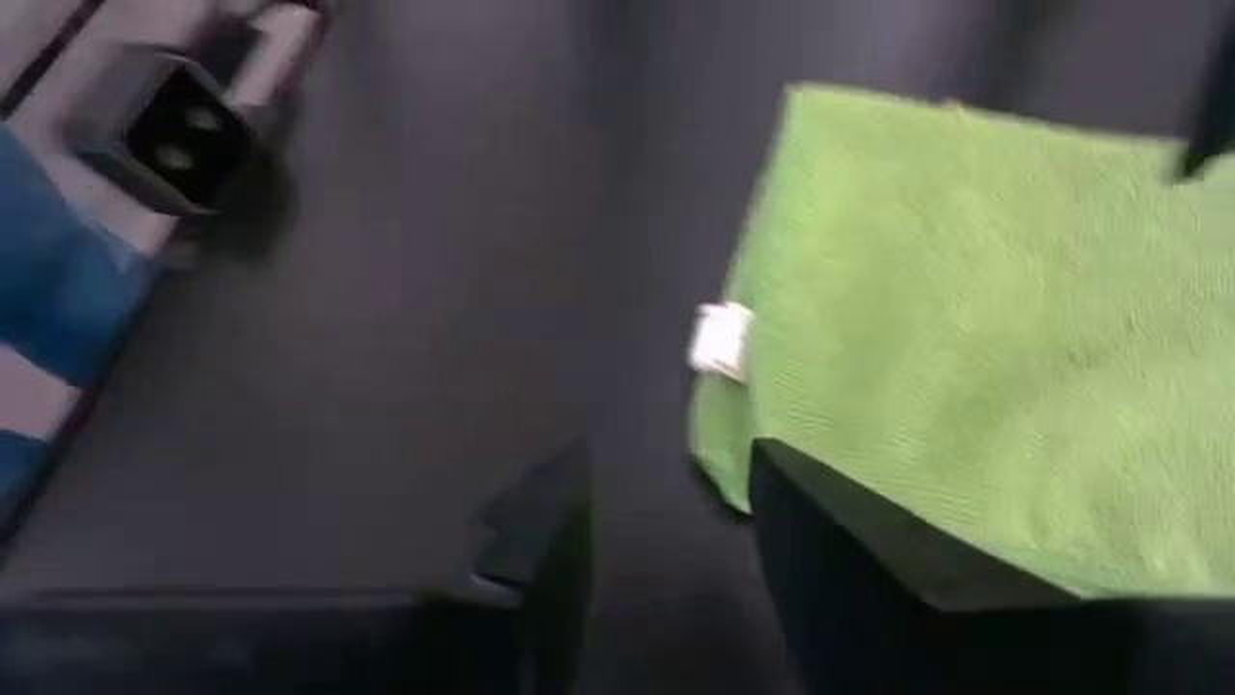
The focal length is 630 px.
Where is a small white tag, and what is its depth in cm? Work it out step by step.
Location: (722, 321)
Endpoints: (715, 374), (724, 303)
Size in the image = sqrt((724 - 715)^2 + (374 - 303)^2) = 72 px
True size: about 2.4 cm
Depth = focal length * true size / size in the image = 630 * 2.4 / 72 = 21.0 cm
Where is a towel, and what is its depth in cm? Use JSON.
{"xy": [985, 269], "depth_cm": 19.7}
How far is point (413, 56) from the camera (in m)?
0.268
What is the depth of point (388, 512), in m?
0.197
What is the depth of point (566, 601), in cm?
7.5
